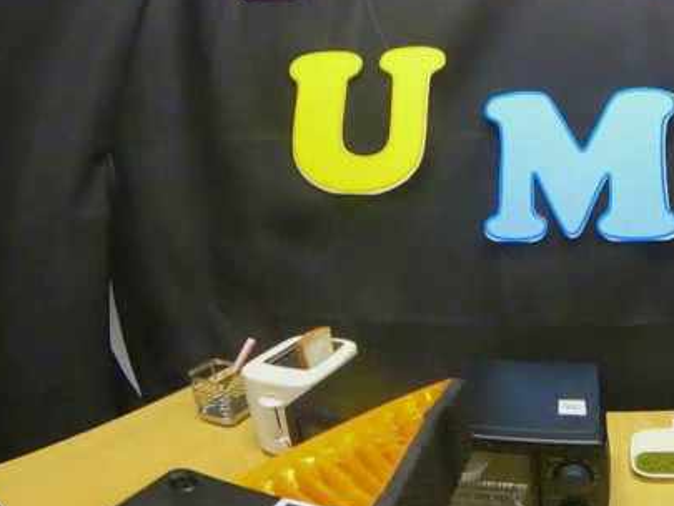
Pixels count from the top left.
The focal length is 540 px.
lens-to-small black toaster oven located at (x=533, y=453) distance:
47.1 cm
lens-to-white appliance located at (x=295, y=378) distance:
74.9 cm
lens-to-pixel (x=247, y=381) distance:
77.0 cm
lens-to-pixel (x=305, y=408) distance:
62.9 cm
